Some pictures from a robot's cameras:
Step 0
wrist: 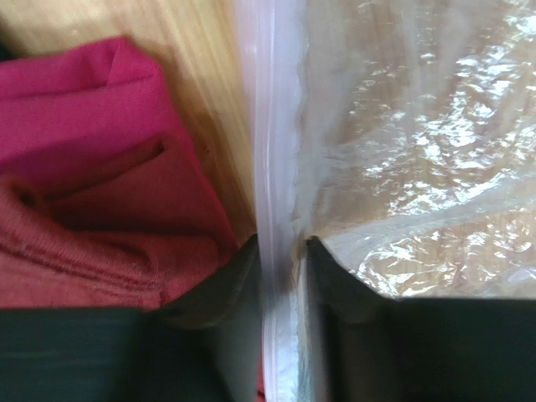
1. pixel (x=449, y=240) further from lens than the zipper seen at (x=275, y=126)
Yes.
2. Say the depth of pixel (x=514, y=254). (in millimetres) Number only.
172
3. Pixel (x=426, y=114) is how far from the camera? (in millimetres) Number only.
126
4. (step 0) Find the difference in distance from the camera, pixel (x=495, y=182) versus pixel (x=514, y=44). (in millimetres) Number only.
34
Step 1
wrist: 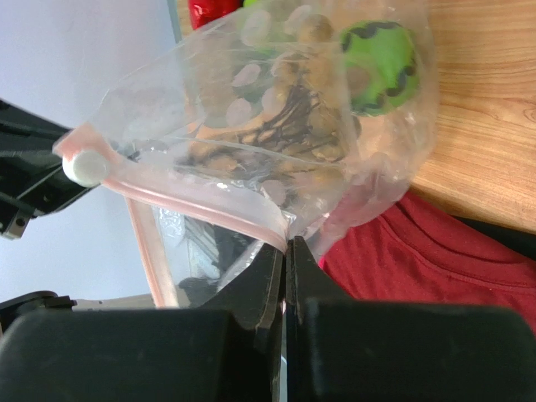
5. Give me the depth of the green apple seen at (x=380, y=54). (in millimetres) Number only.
200
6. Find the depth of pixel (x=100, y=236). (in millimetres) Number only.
886
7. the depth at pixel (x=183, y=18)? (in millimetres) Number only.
714
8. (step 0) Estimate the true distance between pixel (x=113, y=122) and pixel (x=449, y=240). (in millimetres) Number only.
147
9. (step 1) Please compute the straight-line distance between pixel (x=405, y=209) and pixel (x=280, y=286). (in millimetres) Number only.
285
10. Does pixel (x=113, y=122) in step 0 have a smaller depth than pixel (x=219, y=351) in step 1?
No.
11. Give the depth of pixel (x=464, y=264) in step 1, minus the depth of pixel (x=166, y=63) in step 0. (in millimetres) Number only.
196
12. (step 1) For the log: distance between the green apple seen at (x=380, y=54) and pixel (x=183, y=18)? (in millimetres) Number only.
628
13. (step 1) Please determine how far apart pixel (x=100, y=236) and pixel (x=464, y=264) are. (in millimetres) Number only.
819
